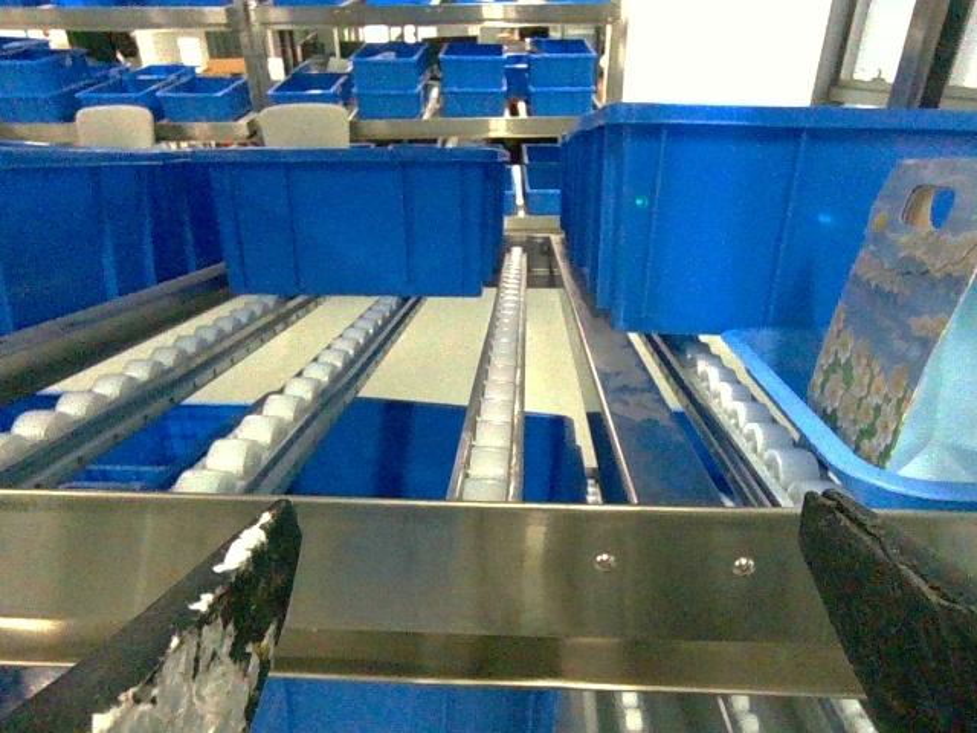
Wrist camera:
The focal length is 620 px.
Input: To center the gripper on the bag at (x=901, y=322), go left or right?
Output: right
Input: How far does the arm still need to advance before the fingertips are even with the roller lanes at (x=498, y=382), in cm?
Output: 32.0
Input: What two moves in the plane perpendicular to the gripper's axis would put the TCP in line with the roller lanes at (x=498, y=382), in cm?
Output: left 1.0, down 16.8
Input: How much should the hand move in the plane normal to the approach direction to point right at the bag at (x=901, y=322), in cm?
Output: right 18.6, down 5.7
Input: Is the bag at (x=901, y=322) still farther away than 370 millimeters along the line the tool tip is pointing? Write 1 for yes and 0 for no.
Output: 0
